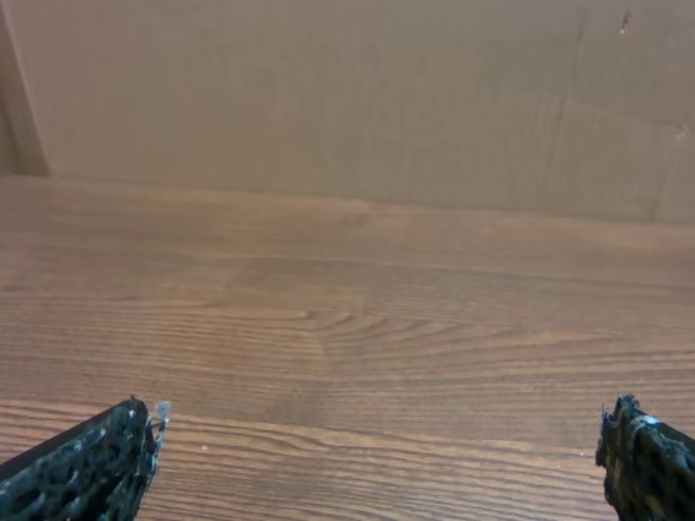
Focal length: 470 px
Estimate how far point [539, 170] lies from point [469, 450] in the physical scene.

40.5 centimetres.

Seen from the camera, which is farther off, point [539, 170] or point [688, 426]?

Point [539, 170].

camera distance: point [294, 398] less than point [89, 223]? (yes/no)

Yes.

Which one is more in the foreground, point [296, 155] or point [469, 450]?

Point [469, 450].

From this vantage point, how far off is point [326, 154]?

60.7 centimetres.

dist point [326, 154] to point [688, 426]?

47.3 centimetres.

